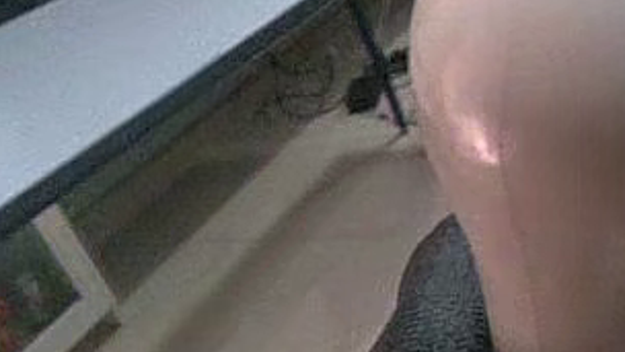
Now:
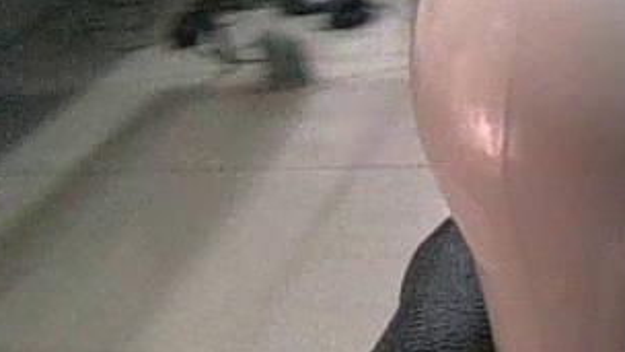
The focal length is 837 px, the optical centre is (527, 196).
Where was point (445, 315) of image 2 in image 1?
on the gripper
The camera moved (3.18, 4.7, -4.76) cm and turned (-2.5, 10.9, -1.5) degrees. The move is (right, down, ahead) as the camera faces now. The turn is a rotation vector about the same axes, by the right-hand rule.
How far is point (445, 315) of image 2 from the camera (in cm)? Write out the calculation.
Match in image 1: it moves with the camera, so can't triangulate
Depth by eye ≈ 7.2 cm
